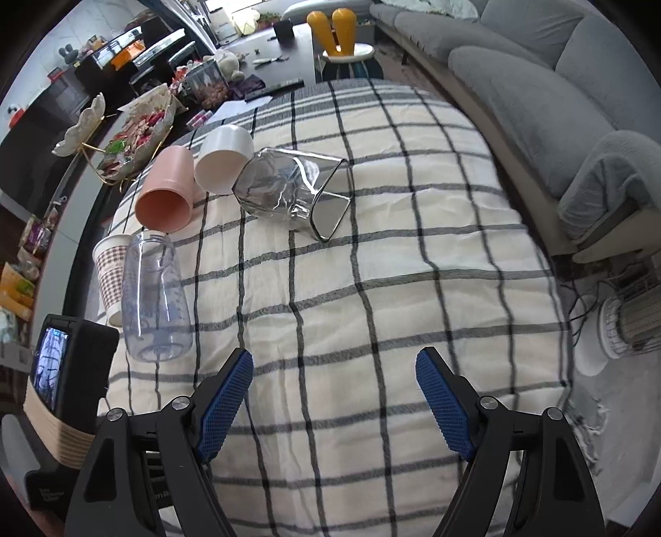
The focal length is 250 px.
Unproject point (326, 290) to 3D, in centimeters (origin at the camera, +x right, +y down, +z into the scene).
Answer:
(-0.6, 0.5, 21.2)

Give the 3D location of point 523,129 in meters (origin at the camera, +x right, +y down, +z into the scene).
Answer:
(0.470, -0.383, 0.410)

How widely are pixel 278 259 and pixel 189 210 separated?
134 millimetres

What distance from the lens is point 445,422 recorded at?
0.077 metres

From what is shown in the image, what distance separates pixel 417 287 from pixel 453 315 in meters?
0.037

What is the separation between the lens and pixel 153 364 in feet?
0.716

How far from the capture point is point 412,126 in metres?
0.257

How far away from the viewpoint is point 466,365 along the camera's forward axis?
0.171m

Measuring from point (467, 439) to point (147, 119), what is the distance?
2.785 ft

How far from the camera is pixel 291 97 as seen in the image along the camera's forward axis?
0.320 metres

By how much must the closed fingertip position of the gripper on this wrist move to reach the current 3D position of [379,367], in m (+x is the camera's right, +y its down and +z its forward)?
(0.033, 0.027, 0.056)

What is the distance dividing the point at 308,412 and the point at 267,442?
0.047 metres

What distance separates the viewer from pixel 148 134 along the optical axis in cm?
42.3

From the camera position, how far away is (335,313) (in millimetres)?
204

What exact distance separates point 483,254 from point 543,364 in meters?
0.114

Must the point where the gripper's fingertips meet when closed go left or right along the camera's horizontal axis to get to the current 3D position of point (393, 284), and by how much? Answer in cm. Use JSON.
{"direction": "right", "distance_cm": 4.7}

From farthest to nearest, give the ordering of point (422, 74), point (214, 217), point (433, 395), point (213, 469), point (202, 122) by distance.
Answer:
point (422, 74), point (202, 122), point (214, 217), point (213, 469), point (433, 395)

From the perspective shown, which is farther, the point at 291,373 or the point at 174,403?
the point at 291,373

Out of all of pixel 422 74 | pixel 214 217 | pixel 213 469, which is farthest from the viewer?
pixel 422 74

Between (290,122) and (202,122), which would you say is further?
(202,122)

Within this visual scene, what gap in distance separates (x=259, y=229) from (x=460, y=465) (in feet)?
0.929

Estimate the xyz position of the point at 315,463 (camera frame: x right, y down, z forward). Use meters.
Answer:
(-0.015, 0.142, 0.166)

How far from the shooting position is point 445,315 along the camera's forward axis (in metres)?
0.187

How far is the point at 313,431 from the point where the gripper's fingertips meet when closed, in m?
0.093

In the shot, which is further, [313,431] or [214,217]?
[214,217]

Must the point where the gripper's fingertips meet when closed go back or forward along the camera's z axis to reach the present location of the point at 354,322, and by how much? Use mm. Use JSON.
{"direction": "forward", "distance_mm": 70}

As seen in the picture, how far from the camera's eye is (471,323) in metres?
0.181
